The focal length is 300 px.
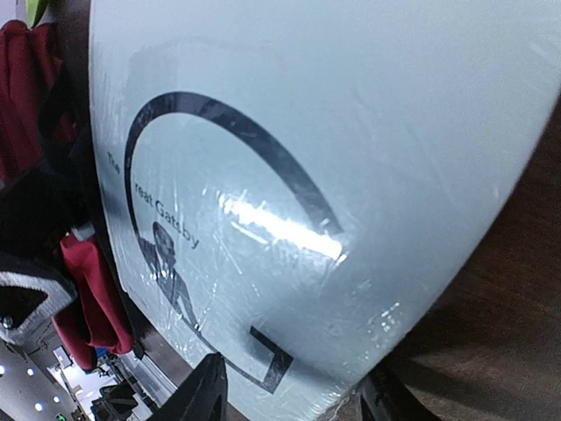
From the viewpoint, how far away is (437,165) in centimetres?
5.2

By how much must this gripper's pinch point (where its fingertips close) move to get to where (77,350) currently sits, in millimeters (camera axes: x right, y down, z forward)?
(-245, 112, 171)

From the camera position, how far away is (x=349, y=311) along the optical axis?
75 millimetres

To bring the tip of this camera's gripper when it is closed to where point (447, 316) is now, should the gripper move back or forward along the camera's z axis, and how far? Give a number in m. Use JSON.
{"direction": "back", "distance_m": 0.023}

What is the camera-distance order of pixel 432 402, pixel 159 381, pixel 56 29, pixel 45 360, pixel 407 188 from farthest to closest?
pixel 45 360 > pixel 159 381 > pixel 56 29 > pixel 432 402 > pixel 407 188

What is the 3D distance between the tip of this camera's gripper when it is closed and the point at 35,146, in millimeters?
252

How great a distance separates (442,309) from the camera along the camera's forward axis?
0.229ft

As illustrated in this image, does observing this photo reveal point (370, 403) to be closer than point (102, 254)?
Yes

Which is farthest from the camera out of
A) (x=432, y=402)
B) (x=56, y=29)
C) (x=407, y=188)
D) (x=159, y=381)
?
(x=159, y=381)

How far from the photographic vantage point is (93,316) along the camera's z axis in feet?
0.808

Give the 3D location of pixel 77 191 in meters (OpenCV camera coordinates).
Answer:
(-0.141, -0.012, 0.168)

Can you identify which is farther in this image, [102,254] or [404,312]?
[102,254]

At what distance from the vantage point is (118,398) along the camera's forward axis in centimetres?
205.6

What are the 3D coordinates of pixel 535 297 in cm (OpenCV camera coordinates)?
(6.1, 2.2, 5.2)

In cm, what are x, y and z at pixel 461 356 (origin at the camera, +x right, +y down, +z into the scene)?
(5.3, 4.4, 7.0)

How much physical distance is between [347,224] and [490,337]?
53mm

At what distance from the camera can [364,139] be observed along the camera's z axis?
0.058m

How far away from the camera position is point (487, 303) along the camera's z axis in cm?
6.1

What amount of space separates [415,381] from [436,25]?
104mm

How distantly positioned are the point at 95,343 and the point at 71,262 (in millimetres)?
101

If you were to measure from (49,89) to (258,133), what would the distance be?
238 mm

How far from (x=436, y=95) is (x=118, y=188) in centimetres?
14.4

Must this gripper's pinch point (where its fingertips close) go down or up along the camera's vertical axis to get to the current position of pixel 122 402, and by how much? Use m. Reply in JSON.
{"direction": "down", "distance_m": 1.713}

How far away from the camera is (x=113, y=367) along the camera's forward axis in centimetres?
321.2

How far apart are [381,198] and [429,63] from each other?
29 mm

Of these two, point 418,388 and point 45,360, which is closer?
point 418,388

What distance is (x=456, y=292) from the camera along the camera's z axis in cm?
6.6
